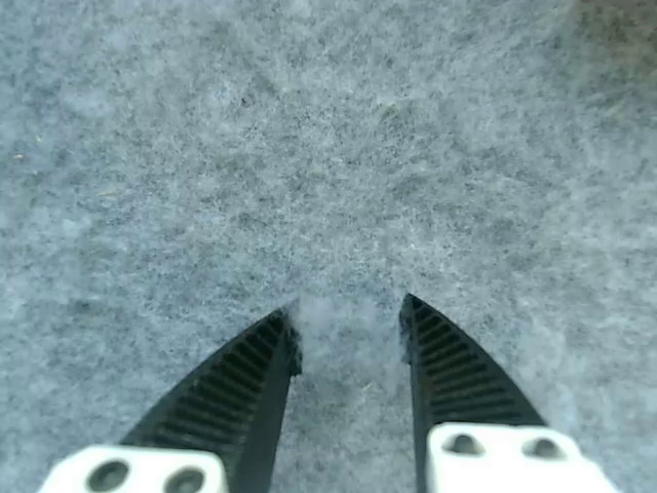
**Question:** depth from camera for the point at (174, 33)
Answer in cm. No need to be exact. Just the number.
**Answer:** 14

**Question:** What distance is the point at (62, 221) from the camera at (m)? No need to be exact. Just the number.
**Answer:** 0.14

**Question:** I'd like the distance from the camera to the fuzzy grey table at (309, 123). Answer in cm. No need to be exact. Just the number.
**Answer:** 13

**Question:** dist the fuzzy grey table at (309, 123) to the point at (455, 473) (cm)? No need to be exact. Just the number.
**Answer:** 10

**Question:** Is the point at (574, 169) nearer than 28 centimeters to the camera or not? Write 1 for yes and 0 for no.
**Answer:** 1

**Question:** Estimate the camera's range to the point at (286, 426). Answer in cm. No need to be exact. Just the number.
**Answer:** 13

